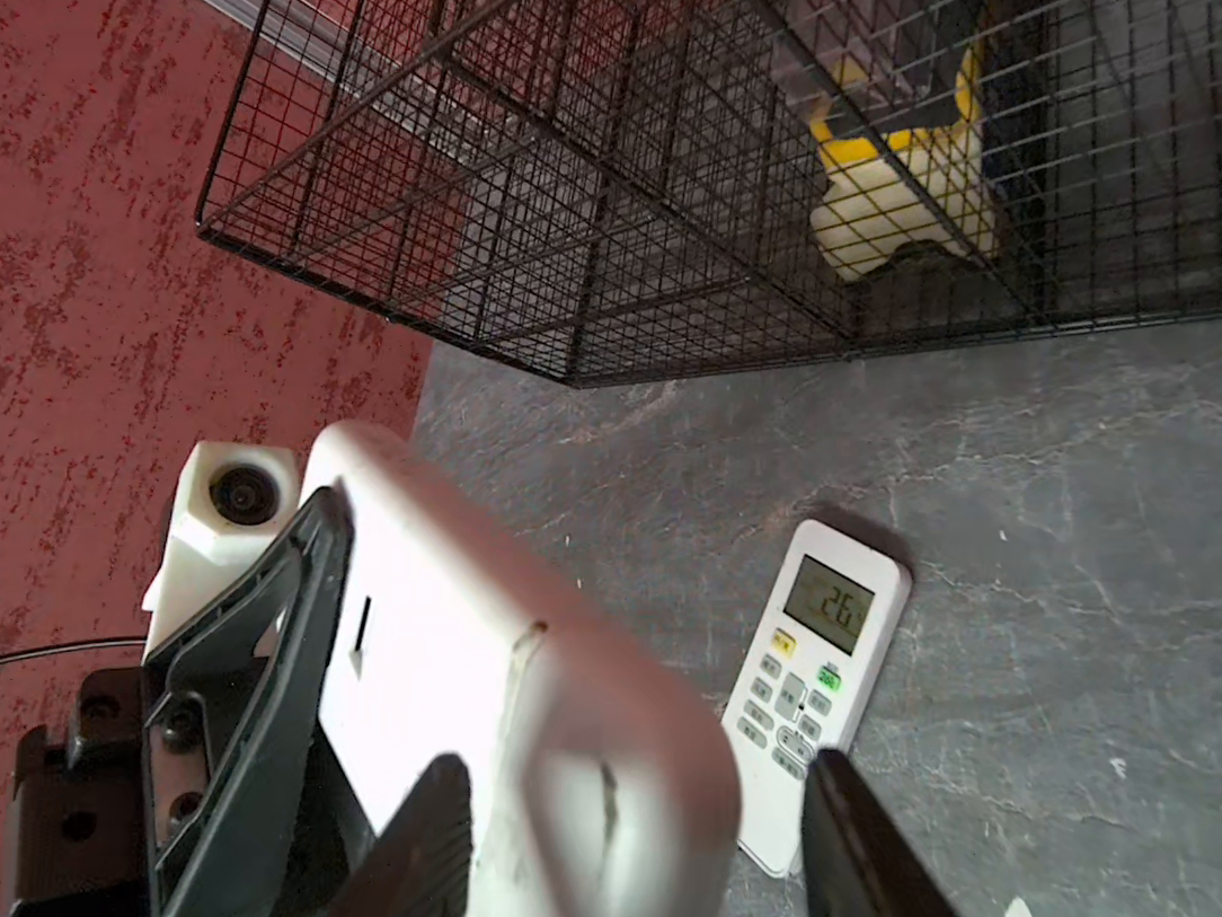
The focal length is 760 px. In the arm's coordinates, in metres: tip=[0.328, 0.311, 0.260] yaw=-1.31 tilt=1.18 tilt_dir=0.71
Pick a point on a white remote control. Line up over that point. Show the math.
White remote control: at (830, 616)
Where the gripper would land: (617, 794)
Gap right in the image ≈ -0.103 m (measured in the arm's xy plane; from this camera angle, the point appears right of the landing spot)
Gap up in the image ≈ 0.068 m
Image right, in the arm's axes = (cos(yaw), sin(yaw)) = (cos(-1.31), sin(-1.31)) = (0.258, -0.966)
Image up, in the arm's axes = (-sin(yaw), cos(yaw)) = (0.966, 0.258)
Move = gap right × image right + gap up × image up = -0.103 × (0.258, -0.966) + 0.068 × (0.966, 0.258) = (0.039, 0.117) m
Goal = tip + move = (0.328, 0.311) + (0.039, 0.117) = (0.367, 0.428) m
Distance to move = √(0.039² + 0.117²) = 0.123 m
Lined up to begin with (within 0.02 m)? 0.123 ≥ 0.02, so no
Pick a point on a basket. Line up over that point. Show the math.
Basket: at (942, 56)
Where the gripper would land: (617, 794)
Gap right in the image ≈ 0.020 m
Gap up in the image ≈ 0.231 m
Image right, in the arm's axes = (cos(yaw), sin(yaw)) = (cos(-1.31), sin(-1.31)) = (0.258, -0.966)
Image up, in the arm's axes = (-sin(yaw), cos(yaw)) = (0.966, 0.258)
Move = gap right × image right + gap up × image up = 0.020 × (0.258, -0.966) + 0.231 × (0.966, 0.258) = (0.228, 0.040) m
Goal = tip + move = (0.328, 0.311) + (0.228, 0.040) = (0.556, 0.351) m
Distance to move = √(0.228² + 0.040²) = 0.231 m
Lined up to begin with (within 0.02 m)? 0.231 ≥ 0.02, so no
